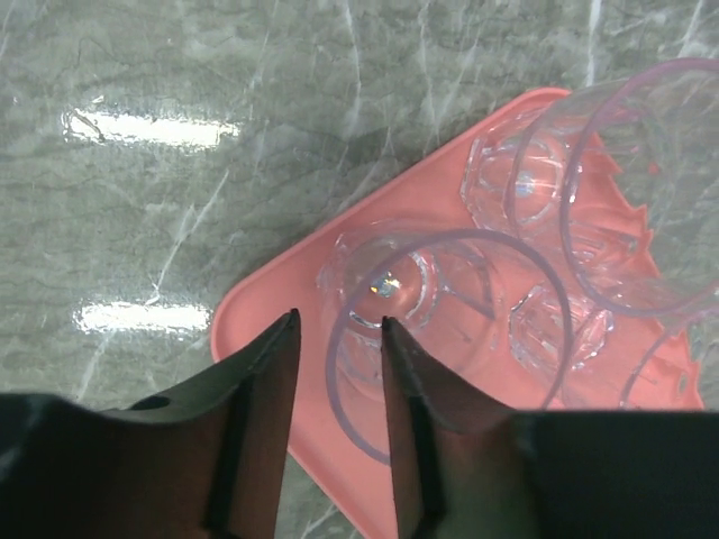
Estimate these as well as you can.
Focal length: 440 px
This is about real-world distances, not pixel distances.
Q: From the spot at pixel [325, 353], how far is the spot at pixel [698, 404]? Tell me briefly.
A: Just about 10.0 inches.
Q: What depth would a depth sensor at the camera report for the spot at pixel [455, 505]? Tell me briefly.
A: The camera is 2.2 inches from the spot at pixel [455, 505].
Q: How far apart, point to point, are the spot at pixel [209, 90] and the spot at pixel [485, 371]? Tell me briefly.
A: Looks like 7.9 inches.
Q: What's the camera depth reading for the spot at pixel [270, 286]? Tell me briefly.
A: Around 8.3 inches.
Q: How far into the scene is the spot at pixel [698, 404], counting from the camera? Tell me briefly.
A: It's 11.3 inches away.
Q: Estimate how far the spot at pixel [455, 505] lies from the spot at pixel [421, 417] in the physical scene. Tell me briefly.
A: Best guess: 0.6 inches.
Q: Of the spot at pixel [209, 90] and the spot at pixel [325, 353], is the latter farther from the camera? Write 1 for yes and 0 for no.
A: 1
